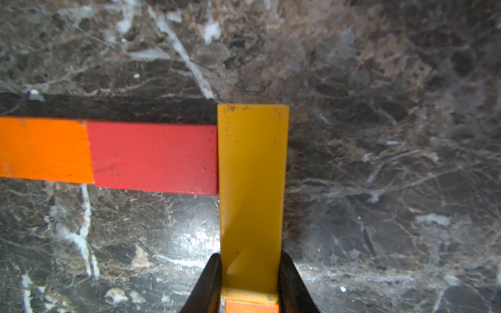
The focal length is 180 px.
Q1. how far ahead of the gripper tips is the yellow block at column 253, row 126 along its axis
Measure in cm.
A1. 0.8 centimeters

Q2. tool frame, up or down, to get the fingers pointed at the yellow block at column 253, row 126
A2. up

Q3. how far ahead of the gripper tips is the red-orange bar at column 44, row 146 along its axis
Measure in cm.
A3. 1.4 centimeters

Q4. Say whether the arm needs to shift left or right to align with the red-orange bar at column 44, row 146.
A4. left

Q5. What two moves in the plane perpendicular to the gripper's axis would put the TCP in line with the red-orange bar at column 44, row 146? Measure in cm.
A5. 9.8 centimeters left / 5.6 centimeters up

